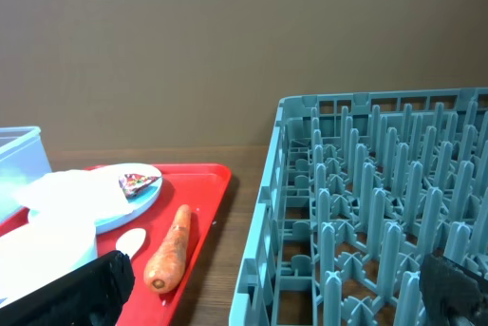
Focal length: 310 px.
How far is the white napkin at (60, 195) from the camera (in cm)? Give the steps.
Physical size ~ 14.9 cm
Edges: (14, 195), (123, 195)
Size in pixels = 123 - 14 = 109 px
Depth = focal length * physical size / size in pixels = 310 * 14.9 / 109 = 42.4 cm
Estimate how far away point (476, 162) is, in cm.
44.9
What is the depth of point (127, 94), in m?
0.624
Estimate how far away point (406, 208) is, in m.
0.362
